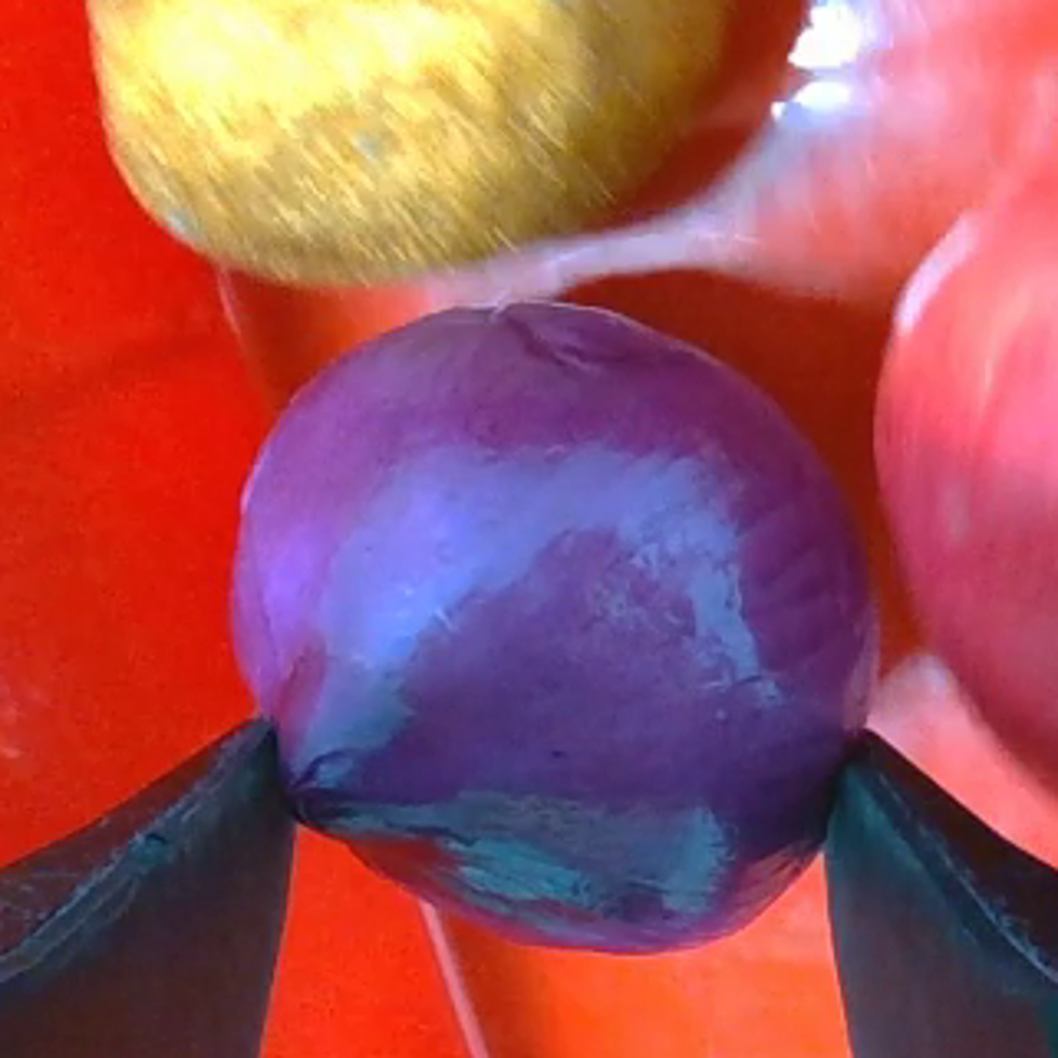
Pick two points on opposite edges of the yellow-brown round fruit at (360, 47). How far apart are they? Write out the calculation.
Actual size ~ 6.2 cm
Endpoints: (93, 47), (720, 47)
Size in the image = 720 - 93 = 627 px
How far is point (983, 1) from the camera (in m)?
0.14
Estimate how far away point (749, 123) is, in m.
0.15
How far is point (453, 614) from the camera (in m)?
0.11
